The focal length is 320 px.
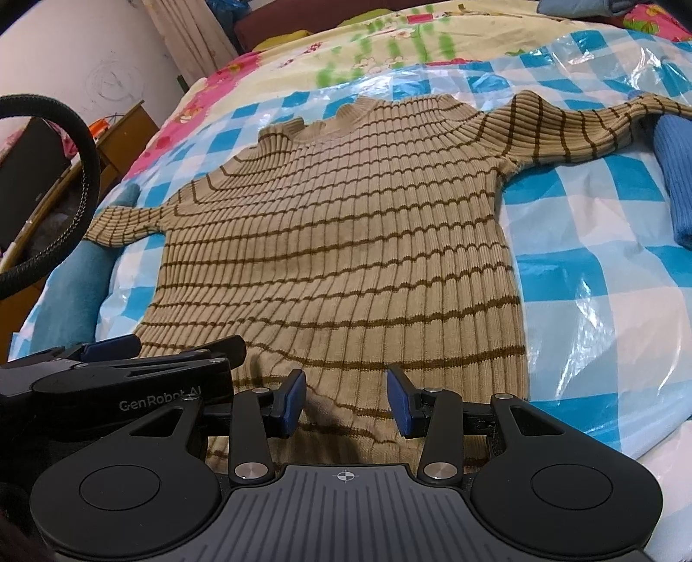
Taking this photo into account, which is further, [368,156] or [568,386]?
[368,156]

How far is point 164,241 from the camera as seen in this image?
347 millimetres

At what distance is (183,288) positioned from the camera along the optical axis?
308mm

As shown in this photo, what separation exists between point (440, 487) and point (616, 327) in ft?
0.502

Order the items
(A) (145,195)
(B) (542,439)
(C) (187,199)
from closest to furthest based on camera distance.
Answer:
(B) (542,439) → (C) (187,199) → (A) (145,195)

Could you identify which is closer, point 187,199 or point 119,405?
point 119,405

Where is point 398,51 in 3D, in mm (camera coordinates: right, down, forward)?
(97, -471, 479)

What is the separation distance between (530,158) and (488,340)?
17.5cm

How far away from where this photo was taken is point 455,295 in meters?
0.178

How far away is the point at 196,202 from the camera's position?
0.387m

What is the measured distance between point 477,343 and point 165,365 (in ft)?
0.495

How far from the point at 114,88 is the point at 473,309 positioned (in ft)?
8.016

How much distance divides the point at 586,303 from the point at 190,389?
206 mm

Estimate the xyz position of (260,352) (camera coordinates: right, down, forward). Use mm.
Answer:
(-57, 35, 201)

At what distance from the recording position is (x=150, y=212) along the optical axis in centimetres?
39.6

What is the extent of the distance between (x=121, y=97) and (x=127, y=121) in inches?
28.91

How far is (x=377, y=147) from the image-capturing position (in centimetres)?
32.0

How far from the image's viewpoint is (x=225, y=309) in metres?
0.268

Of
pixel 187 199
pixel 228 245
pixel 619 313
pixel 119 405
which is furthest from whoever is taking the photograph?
pixel 187 199

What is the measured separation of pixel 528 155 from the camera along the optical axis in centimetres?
22.4

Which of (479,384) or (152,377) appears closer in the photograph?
(152,377)

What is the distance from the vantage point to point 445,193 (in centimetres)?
24.5

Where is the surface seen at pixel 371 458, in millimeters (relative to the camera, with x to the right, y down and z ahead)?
(11, 79, 144)
